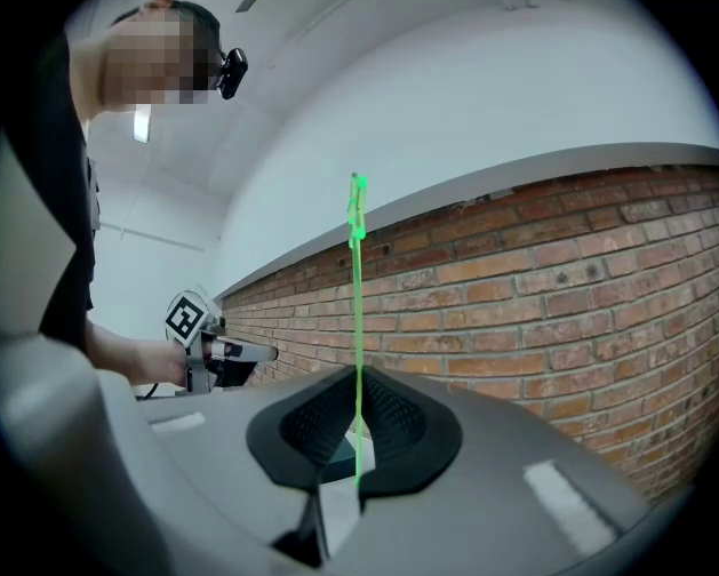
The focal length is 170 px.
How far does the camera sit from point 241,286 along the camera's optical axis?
4.123 feet

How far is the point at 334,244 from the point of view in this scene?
0.615 m

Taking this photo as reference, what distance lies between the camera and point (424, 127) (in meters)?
0.342

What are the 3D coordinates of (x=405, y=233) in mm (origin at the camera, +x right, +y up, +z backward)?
(141, 168, -508)

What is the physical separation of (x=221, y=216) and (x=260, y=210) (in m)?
1.999

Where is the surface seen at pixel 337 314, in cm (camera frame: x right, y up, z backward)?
(-8.1, -10.0, -63.4)

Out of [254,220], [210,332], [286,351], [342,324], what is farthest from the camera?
[254,220]

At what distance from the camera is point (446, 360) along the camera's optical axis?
38.8 centimetres

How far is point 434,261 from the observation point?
44.2cm

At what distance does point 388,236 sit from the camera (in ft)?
1.785

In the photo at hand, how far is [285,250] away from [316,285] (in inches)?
7.73

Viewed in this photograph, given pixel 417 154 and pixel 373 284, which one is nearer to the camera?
pixel 417 154

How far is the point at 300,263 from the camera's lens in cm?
84.2

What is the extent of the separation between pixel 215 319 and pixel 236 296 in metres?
1.648

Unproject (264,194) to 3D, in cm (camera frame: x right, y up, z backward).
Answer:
(-67.4, 65.6, -103.8)

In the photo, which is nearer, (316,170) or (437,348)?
(437,348)

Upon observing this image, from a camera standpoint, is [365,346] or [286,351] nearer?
[365,346]

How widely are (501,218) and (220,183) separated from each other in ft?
10.712

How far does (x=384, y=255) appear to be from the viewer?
54.5cm

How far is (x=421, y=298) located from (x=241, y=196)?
2.279 metres

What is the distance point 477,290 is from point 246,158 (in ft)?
8.921

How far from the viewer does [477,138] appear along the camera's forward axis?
0.854ft

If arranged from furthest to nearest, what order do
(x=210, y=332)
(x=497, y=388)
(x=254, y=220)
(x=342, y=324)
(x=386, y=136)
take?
1. (x=254, y=220)
2. (x=342, y=324)
3. (x=386, y=136)
4. (x=497, y=388)
5. (x=210, y=332)
